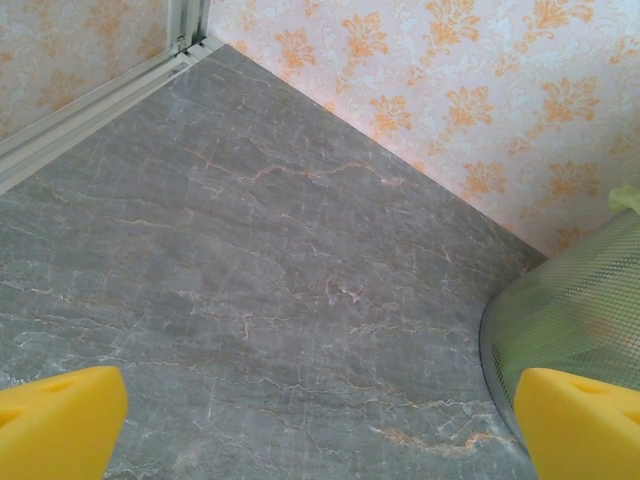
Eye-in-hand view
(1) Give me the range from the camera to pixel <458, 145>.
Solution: The depth is 476 mm.
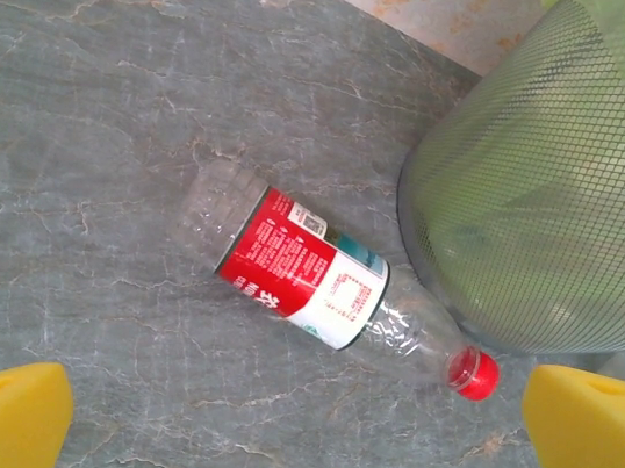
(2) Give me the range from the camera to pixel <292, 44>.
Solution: The depth is 391 mm.
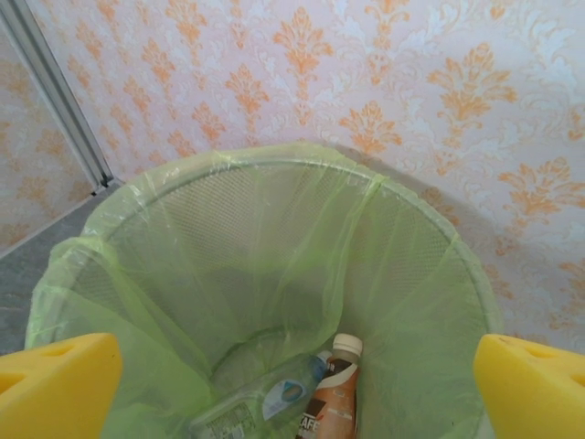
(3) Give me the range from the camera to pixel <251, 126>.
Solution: The depth is 407 mm.
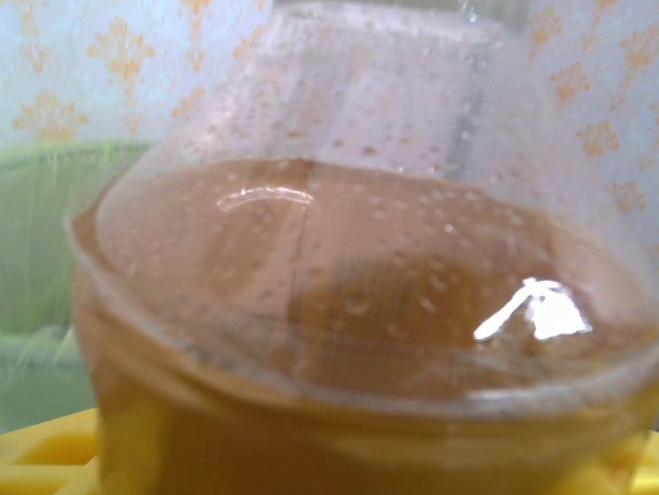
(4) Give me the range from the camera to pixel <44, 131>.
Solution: The depth is 390 mm.
